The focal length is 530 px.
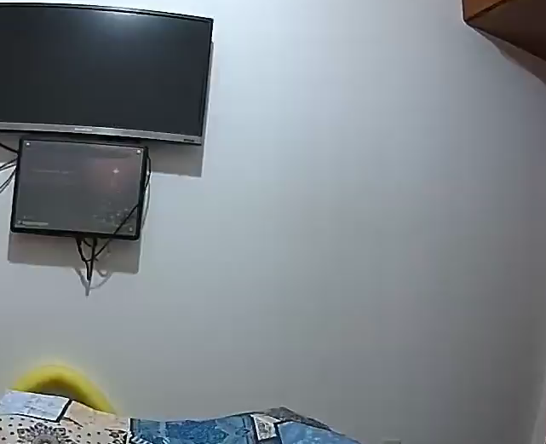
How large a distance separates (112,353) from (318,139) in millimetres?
1008

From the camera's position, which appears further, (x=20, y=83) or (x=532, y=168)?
(x=532, y=168)

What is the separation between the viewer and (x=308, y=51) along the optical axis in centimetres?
183.9

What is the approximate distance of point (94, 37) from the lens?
1.540m

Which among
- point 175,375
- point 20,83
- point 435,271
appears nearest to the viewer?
point 20,83

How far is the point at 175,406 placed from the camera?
1.636 metres

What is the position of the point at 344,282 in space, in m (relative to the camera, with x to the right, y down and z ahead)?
(0.254, 0.208, 1.840)

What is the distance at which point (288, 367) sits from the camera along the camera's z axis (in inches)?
69.52

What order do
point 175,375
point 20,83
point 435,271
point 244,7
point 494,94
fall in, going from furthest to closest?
1. point 494,94
2. point 435,271
3. point 244,7
4. point 175,375
5. point 20,83

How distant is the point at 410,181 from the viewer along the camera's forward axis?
1.945 metres

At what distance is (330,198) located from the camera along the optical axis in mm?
1834

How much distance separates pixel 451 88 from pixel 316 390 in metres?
1.323

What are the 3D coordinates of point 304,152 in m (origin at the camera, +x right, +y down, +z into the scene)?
(0.111, -0.241, 1.811)

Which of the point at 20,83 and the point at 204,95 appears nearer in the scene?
the point at 20,83

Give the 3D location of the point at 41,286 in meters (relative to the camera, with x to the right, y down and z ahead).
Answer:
(-0.721, 0.185, 1.515)

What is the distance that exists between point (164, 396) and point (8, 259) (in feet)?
2.243

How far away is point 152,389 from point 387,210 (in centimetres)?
104.4

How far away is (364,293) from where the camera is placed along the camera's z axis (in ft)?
6.119

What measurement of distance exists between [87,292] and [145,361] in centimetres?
29.4

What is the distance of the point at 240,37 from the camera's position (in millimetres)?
1762

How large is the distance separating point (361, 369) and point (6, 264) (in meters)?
1.289

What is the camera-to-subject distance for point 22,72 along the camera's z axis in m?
1.462
